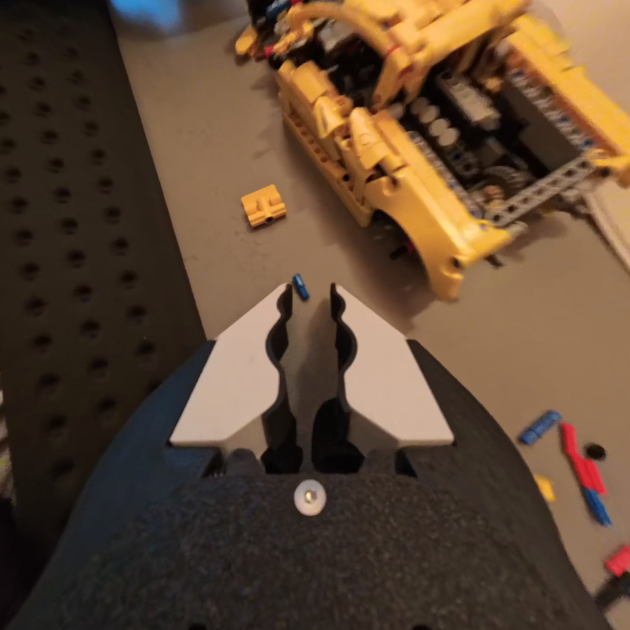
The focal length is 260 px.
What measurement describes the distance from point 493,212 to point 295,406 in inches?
5.48

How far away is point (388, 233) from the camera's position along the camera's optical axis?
0.17m

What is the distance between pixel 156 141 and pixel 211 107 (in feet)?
0.15

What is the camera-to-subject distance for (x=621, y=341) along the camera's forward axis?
14.8 cm

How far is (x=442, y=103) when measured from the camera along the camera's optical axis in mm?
136

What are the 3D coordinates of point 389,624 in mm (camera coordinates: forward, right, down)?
(37, 10, 43)

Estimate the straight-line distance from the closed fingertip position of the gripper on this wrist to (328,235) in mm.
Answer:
41

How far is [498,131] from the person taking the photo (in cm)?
15.1

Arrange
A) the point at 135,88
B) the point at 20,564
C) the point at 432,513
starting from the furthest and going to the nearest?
the point at 135,88, the point at 20,564, the point at 432,513

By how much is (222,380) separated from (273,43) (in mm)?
248

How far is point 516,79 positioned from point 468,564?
0.640ft

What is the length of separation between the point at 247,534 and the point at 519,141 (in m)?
0.21

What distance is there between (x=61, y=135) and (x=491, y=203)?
261 millimetres

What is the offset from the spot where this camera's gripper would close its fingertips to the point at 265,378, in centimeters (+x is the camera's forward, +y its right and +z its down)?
(-7.3, -1.4, 3.4)

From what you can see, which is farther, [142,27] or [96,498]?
[142,27]

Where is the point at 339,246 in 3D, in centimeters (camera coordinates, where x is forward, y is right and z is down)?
(16.8, 1.6, -4.4)

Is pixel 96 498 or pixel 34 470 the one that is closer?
pixel 96 498

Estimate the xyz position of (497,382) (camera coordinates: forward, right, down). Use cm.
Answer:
(14.8, 10.3, 3.8)

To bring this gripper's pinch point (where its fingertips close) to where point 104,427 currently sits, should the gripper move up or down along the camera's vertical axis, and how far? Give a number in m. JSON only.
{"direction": "down", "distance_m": 0.071}

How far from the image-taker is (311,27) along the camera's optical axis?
0.14 m

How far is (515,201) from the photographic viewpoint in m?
0.12

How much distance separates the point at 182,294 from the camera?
157mm

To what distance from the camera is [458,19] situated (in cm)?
11.1

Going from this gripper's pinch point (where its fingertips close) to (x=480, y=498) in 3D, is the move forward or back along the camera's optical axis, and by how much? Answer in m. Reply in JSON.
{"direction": "back", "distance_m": 0.100}

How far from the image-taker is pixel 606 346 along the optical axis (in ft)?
0.49

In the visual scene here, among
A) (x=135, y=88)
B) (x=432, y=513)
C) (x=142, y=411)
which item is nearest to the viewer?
(x=432, y=513)
